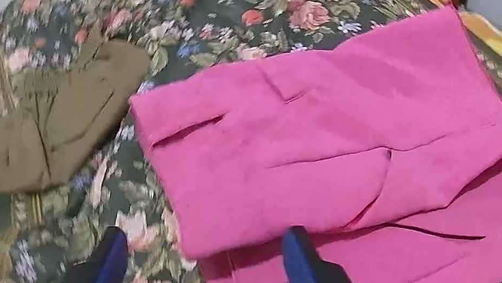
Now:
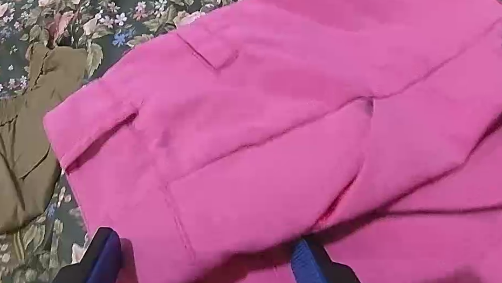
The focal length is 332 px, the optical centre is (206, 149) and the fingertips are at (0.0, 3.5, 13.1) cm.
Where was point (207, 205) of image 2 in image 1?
[274, 195]
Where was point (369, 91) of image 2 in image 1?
[390, 143]
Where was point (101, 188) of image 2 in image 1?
[186, 165]
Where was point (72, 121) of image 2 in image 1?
[161, 109]
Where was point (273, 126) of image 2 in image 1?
[323, 151]
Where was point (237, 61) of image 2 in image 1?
[302, 98]
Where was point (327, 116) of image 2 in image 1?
[360, 153]
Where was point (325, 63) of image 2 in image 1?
[362, 118]
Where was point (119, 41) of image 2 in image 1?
[183, 53]
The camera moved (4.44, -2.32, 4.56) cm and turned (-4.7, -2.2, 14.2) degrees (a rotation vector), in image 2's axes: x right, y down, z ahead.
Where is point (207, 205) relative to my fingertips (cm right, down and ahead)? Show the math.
In image 1: (274, 195)
Lens distortion: small
Corrected for the turn = (274, 195) rotated by (4.7, 2.2, -14.2) degrees = (293, 148)
Parallax in x = 293 − 207 = 86 px
Pixels from centre = 293 − 206 = 87 px
Depth = (focal length × move right − pixels from centre × move ahead) / parallax = (332 × 4.44 − 87 × 4.56) / 86 = (1474.08 − 396.72) / 86 = 1077.36 / 86 = 12.5 cm
Right of the camera = (x − centre x) × depth / focal length = (207 − 206) × 12.5 / 332 = 0.0 cm
Down from the camera = (y − centre y) × depth / focal length = (205 − 149) × 12.5 / 332 = 2.1 cm
Offset = (right, down, depth) − fingertips = (0.0, 2.1, 12.5) − (0.0, 3.5, 13.1) = (0.0, -1.4, -0.6) cm
Would the fingertips close on that exact spot? maybe
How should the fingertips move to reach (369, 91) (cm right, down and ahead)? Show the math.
In image 1: (390, 143)
Lens distortion: too large to triangulate
Depth ≈ 14.6 cm
Right of the camera ≈ 8.0 cm
Down from the camera ≈ -2.8 cm
Offset = (right, down, depth) − fingertips = (8.0, -2.8, 14.6) − (0.0, 3.5, 13.1) = (8.0, -6.3, 1.5) cm
Would the fingertips close on that exact spot? no
